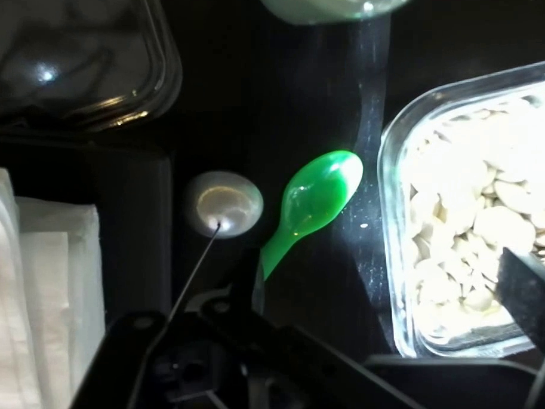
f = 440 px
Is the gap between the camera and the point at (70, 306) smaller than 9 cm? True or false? false
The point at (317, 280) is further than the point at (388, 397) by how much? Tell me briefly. It's 19.6 cm farther away.
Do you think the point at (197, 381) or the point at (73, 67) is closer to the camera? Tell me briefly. The point at (197, 381) is closest.
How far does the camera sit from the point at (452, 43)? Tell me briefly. About 22.4 cm from the camera.
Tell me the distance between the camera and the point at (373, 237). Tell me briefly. I'd say 26.1 cm.
